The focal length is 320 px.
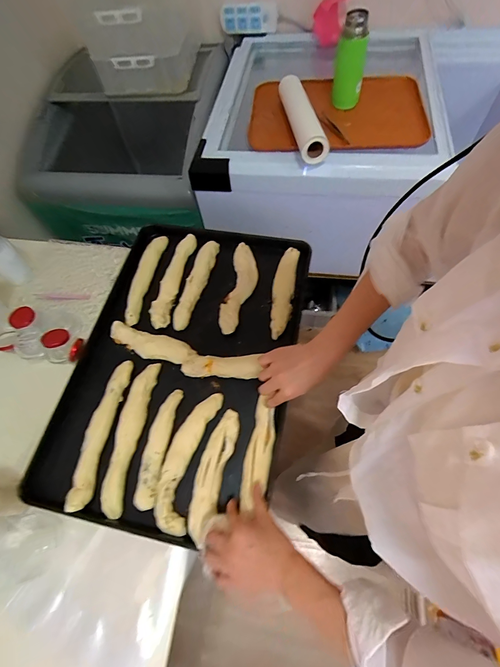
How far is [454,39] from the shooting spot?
3.409 ft

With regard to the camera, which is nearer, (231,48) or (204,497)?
(204,497)

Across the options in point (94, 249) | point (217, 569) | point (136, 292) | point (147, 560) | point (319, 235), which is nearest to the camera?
point (217, 569)

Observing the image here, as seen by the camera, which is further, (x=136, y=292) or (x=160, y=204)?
(x=160, y=204)

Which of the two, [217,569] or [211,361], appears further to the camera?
[211,361]

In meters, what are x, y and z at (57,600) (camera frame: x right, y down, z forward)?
(-0.281, 0.389, 0.470)

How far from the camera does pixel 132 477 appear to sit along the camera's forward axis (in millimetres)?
536

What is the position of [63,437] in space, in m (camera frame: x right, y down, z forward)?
(-0.343, 0.191, 0.593)

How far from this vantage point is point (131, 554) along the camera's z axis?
0.50 m

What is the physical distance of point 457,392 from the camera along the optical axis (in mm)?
209

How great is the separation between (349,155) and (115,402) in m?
0.74

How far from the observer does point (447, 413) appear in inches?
8.42

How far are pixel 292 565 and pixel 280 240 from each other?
22.97 inches

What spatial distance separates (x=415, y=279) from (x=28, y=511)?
0.66 meters

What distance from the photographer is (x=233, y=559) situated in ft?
1.31

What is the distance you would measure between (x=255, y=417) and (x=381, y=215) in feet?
2.28

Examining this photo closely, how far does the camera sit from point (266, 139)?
878mm

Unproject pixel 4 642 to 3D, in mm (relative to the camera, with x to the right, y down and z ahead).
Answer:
(-342, 429, 448)

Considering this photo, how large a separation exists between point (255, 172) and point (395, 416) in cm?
70.4

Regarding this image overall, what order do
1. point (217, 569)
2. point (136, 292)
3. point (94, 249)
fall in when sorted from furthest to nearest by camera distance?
point (94, 249) > point (136, 292) > point (217, 569)

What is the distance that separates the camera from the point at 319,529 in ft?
1.79

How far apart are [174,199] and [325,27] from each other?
73.2 centimetres

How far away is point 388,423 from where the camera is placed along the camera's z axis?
0.903 ft
